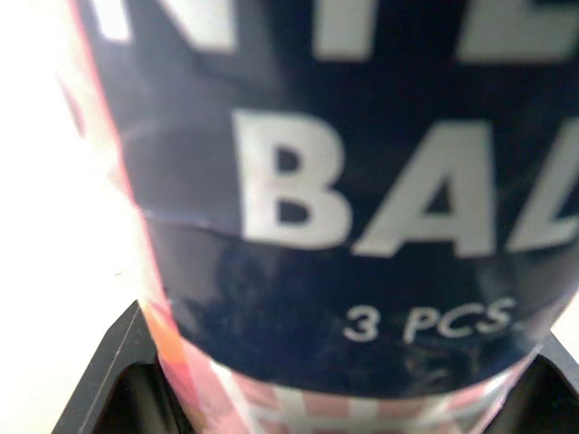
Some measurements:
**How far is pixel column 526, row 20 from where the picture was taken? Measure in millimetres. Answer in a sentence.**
Along the camera's viewing axis, pixel column 526, row 20 is 30 millimetres out.

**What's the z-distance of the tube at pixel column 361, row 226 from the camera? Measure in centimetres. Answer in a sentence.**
From where the picture was taken, the tube at pixel column 361, row 226 is about 4.0 centimetres away.

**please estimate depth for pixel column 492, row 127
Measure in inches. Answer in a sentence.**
Pixel column 492, row 127 has a depth from the camera of 1.4 inches.

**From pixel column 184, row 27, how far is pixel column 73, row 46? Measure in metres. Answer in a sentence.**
Between pixel column 184, row 27 and pixel column 73, row 46, the distance is 0.015 metres.

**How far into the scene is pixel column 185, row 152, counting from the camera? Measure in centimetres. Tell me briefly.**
The depth of pixel column 185, row 152 is 4.0 centimetres.

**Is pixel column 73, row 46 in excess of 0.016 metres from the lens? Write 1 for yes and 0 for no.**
1

